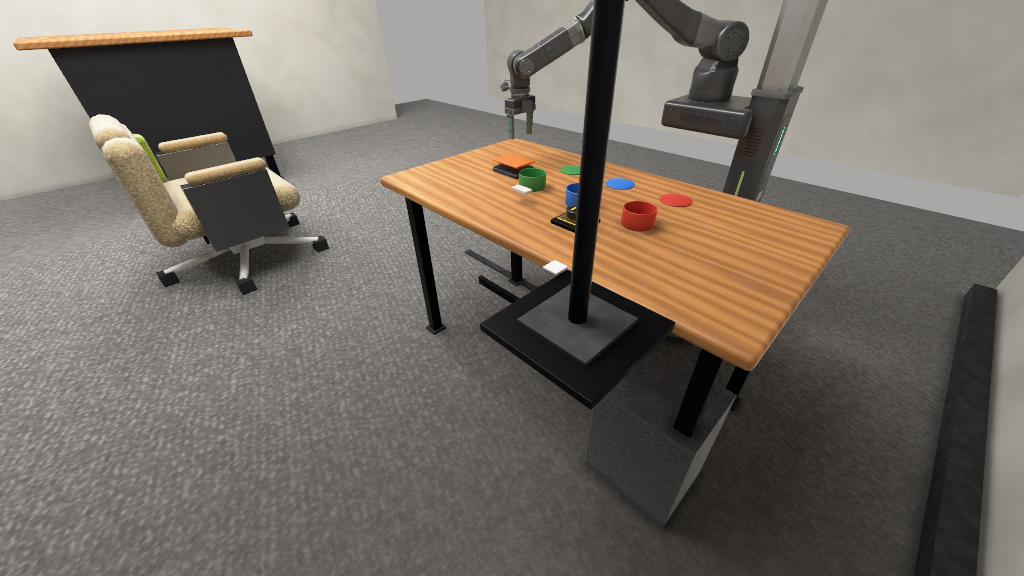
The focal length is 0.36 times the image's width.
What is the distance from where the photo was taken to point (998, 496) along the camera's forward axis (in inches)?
42.41

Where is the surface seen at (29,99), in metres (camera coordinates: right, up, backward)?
(-3.868, 1.511, -3.157)

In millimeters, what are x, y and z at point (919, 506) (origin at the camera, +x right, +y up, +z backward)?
(1219, -654, -1178)

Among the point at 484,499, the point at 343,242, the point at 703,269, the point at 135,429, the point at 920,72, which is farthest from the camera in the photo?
the point at 920,72

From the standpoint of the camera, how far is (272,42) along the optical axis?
408.0 centimetres

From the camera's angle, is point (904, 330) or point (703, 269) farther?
point (904, 330)

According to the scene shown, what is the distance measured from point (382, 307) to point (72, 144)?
12.137 feet

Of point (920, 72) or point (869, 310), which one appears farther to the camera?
point (920, 72)

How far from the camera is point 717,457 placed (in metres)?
1.317

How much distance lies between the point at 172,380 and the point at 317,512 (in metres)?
0.979

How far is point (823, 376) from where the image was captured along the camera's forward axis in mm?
1586

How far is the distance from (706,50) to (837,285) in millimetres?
1508

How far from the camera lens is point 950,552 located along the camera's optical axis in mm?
1011

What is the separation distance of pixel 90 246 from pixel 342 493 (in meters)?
2.778

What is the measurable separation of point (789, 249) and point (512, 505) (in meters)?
1.048

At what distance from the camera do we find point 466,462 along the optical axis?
4.334ft

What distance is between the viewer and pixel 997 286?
1.957 m

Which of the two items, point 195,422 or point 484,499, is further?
point 195,422

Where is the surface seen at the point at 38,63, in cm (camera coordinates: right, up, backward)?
(-374.6, 177.6, -311.6)

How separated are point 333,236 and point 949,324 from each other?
336.0 centimetres

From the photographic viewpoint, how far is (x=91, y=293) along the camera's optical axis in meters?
2.162

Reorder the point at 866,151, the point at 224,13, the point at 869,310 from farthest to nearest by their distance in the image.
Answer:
the point at 224,13, the point at 866,151, the point at 869,310

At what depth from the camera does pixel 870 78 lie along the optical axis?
319.1cm
